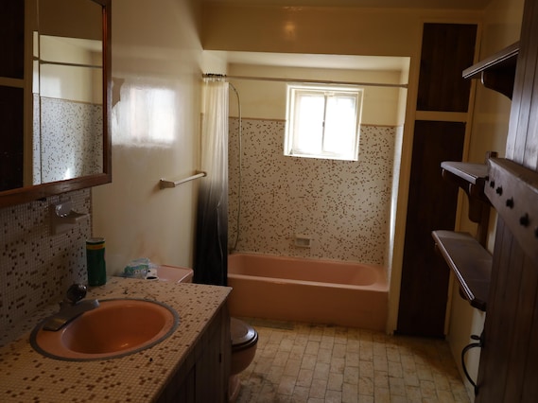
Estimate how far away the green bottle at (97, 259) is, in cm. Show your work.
Edges: (95, 237), (97, 286)
Real size ≈ 20.9 cm
Size in the image = √((97 − 95)² + (286 − 237)²) = 49 px
Focal length ≈ 420 px
Distance from the camera = focal length × real size ÷ size in the image = 420 × 20.9 ÷ 49 = 179.1 cm
